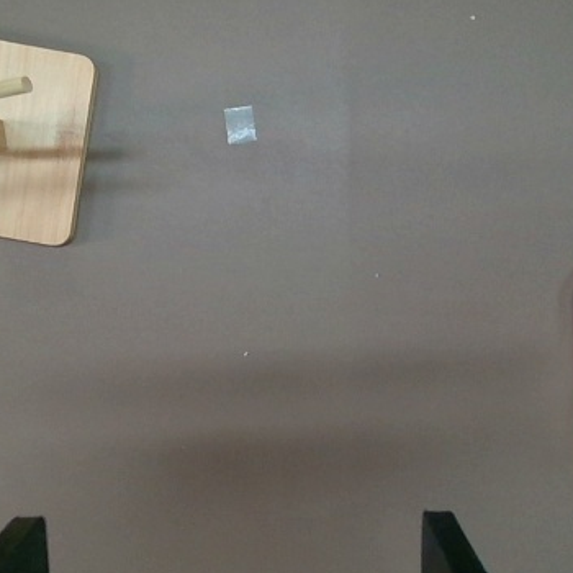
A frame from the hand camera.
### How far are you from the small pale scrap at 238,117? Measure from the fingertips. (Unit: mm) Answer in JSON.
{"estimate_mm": 423}

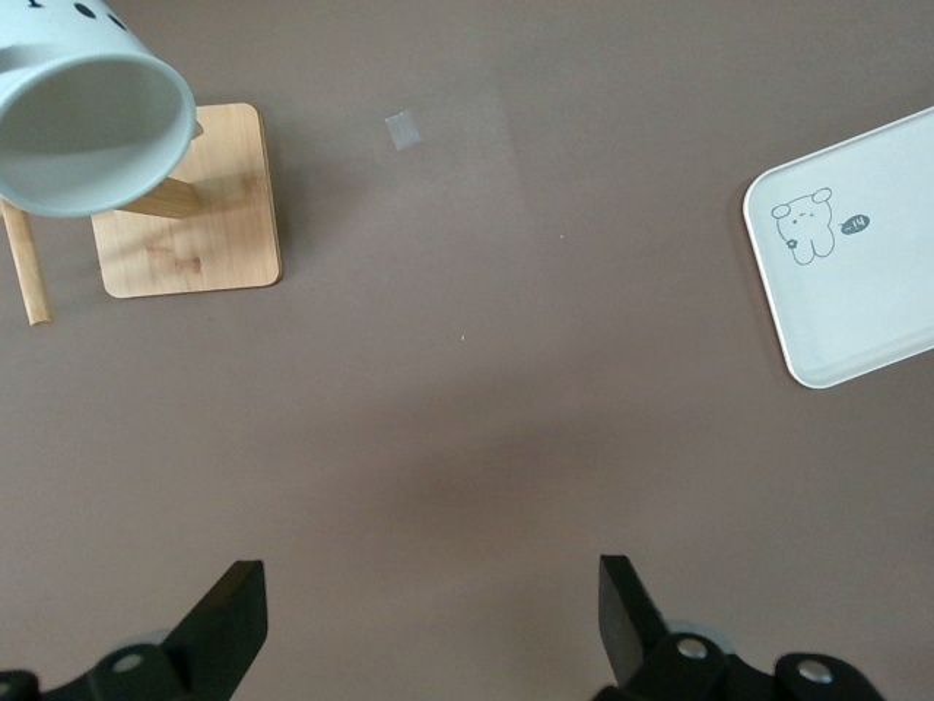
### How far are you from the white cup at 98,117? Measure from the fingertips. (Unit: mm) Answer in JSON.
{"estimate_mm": 234}

